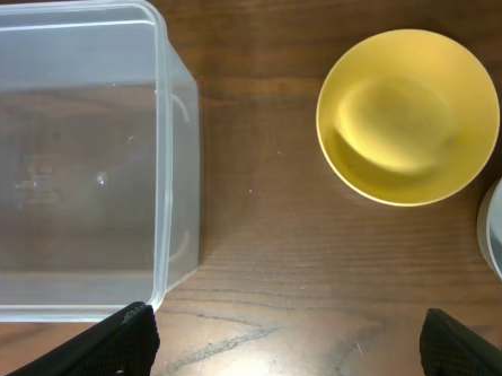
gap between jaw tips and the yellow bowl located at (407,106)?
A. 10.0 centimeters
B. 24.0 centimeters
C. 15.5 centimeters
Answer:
B
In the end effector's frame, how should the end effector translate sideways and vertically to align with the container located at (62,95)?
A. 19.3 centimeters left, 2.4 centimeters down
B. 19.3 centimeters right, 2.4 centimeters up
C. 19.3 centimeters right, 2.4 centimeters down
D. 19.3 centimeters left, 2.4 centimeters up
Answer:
D
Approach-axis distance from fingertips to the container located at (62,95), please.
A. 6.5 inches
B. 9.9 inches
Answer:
B
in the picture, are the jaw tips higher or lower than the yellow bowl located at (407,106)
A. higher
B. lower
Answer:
B
